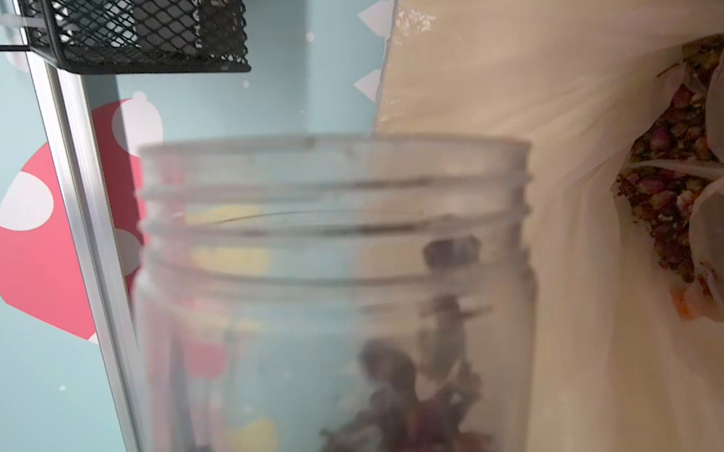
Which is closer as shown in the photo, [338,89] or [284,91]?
[284,91]

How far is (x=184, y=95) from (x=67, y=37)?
8.12 inches

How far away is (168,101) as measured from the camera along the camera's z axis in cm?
35.3

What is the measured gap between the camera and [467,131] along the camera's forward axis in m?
0.232

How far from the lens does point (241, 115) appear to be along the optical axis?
1.277ft

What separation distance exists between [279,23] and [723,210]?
37.1cm

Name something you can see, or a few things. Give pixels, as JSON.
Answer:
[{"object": "clear lidless jar", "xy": [334, 297]}]

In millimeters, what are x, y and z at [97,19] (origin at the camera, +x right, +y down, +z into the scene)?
(-109, -79, 165)

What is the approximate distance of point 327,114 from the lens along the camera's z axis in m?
0.435

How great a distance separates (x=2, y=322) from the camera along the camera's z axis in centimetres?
33.1

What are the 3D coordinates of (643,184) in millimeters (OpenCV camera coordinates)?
(217, -29, 329)

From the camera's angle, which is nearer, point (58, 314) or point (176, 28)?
point (176, 28)

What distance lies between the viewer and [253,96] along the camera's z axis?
1.278 ft

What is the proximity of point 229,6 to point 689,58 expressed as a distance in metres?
0.303

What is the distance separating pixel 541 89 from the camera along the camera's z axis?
9.55 inches

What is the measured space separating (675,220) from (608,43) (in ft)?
0.538

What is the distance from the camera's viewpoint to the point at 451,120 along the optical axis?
0.223 m

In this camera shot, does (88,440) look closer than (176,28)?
No
